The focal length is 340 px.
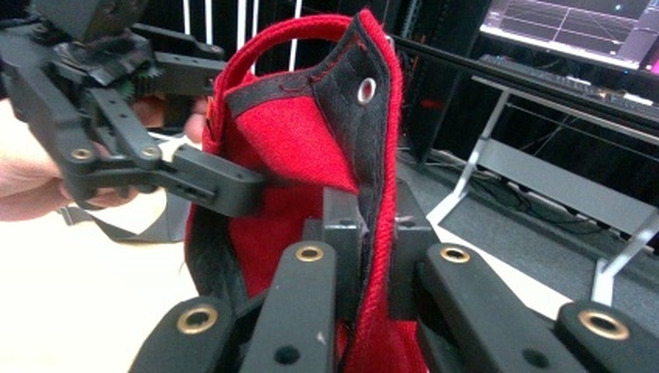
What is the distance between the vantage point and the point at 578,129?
5.613 ft

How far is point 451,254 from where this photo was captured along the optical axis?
0.07 metres

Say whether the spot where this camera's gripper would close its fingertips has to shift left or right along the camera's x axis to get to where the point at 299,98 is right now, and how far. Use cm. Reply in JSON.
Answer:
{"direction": "left", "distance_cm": 1.9}

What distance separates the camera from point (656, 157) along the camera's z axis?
5.220 feet

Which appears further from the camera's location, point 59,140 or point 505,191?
point 505,191

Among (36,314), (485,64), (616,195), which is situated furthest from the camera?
(616,195)

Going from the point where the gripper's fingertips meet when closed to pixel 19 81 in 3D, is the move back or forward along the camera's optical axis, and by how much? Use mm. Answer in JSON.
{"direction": "forward", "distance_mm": 25}

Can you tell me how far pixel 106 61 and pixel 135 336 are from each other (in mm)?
315

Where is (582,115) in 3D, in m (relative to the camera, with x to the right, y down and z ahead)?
(0.758, -0.211, 1.004)

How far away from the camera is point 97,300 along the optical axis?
38.6 centimetres

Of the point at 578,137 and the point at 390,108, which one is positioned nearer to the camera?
the point at 390,108

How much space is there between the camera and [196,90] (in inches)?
7.63

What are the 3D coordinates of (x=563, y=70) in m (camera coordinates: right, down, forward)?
(0.991, -0.488, 1.416)

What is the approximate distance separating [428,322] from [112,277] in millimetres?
455

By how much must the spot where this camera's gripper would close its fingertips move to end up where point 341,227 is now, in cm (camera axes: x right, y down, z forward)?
(-0.6, 0.3, -3.3)

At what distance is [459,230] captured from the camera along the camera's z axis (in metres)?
1.67

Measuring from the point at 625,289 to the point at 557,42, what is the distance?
1.15m

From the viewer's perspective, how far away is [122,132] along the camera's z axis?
0.456ft

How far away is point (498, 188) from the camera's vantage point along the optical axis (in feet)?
6.86

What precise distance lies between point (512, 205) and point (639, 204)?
60.8 cm

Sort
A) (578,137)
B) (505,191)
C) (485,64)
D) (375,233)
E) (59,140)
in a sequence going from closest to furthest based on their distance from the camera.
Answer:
(375,233), (59,140), (485,64), (578,137), (505,191)

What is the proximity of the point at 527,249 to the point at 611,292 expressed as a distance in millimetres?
350

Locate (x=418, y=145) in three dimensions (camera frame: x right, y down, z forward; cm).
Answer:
(51.7, -23.4, 194.4)

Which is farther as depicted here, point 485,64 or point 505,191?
point 505,191

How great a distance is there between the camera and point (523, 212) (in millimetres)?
1933

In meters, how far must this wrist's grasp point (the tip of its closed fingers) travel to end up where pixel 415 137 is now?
2.02

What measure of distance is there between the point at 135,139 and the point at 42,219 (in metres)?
0.47
